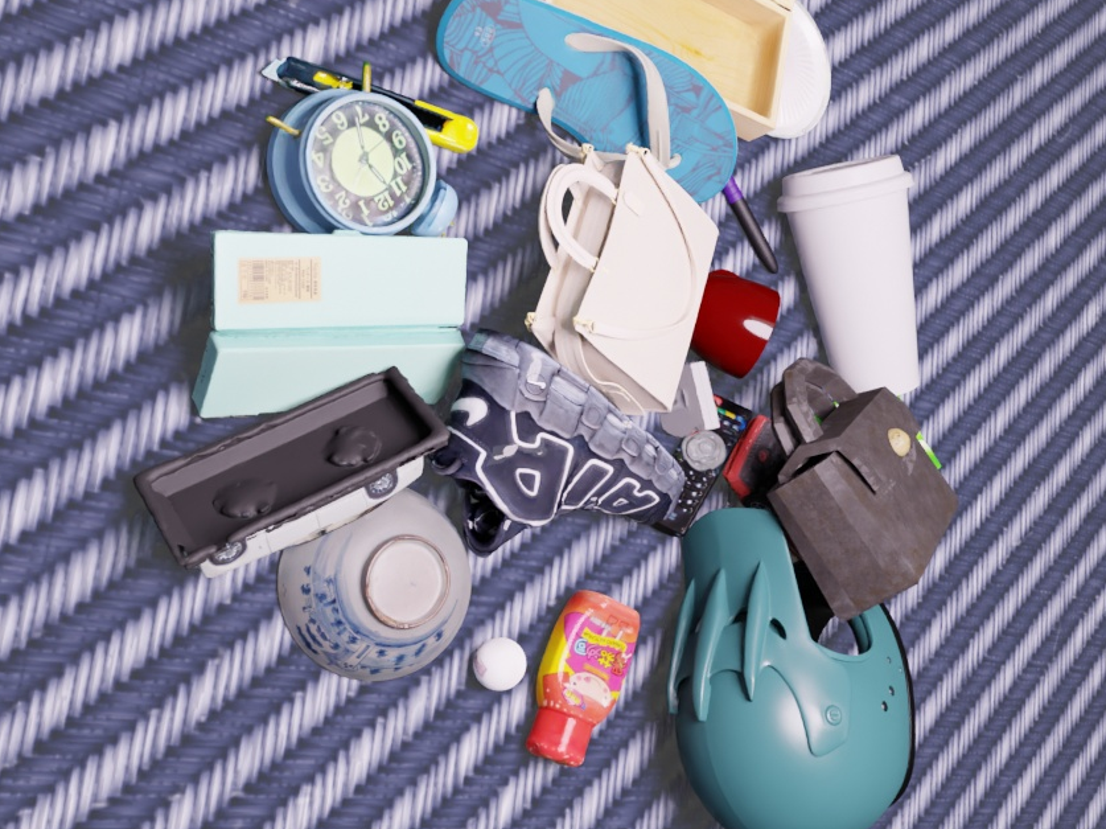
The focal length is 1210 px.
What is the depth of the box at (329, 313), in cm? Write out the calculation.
Edge pixels: (206, 342), (464, 342)
True size across the view ≈ 18.2 cm
Apparent size = 464 − 206 = 258 px
Depth = focal length × true size ÷ apparent size = 1210 × 18.2 ÷ 258 = 85.4 cm
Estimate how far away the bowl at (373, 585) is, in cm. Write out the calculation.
Edge pixels: (293, 640), (467, 552)
True size across the view ≈ 14.2 cm
Apparent size = √((467 − 293)² + (640 − 552)²) = 195 px
Depth = focal length × true size ÷ apparent size = 1210 × 14.2 ÷ 195 = 88.1 cm
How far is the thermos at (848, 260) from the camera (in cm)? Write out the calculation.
Edge pixels: (849, 161), (858, 392)
True size across the view ≈ 22.4 cm
Apparent size = √((858 − 849)² + (392 − 161)²) = 231 px
Depth = focal length × true size ÷ apparent size = 1210 × 22.4 ÷ 231 = 117.3 cm
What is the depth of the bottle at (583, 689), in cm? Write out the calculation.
Edge pixels: (610, 597), (550, 759)
True size across the view ≈ 14.0 cm
Apparent size = √((610 − 550)² + (759 − 597)²) = 173 px
Depth = focal length × true size ÷ apparent size = 1210 × 14.0 ÷ 173 = 97.9 cm
